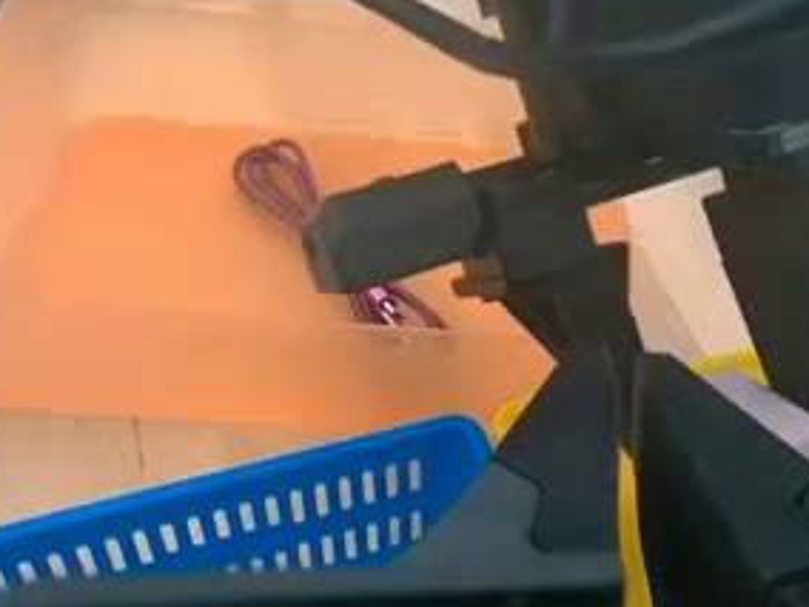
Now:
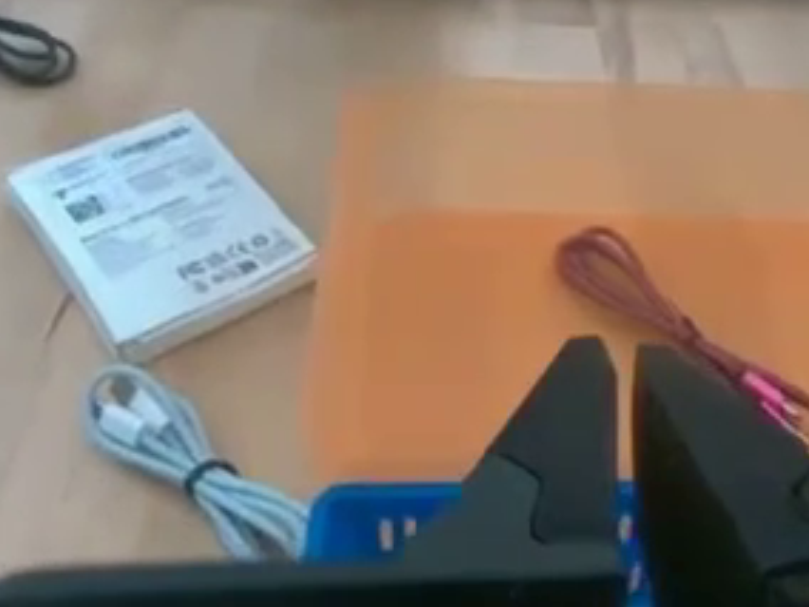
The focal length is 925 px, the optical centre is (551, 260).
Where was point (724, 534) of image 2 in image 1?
on the gripper
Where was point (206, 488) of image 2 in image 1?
out of view
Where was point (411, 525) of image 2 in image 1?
[25, 568]
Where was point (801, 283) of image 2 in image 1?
hidden
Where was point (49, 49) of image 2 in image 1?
out of view
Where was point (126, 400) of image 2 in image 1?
out of view
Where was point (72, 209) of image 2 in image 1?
out of view
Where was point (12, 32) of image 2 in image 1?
out of view
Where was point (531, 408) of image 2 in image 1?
on the gripper
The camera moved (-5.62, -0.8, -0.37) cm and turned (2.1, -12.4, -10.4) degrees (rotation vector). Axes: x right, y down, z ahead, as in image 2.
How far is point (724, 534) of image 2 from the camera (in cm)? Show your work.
In image 1: it moves with the camera, so can't triangulate
Estimated depth ≈ 7.0 cm
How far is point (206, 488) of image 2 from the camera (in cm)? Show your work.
In image 1: out of view, so can't triangulate
Estimated depth ≈ 30.2 cm
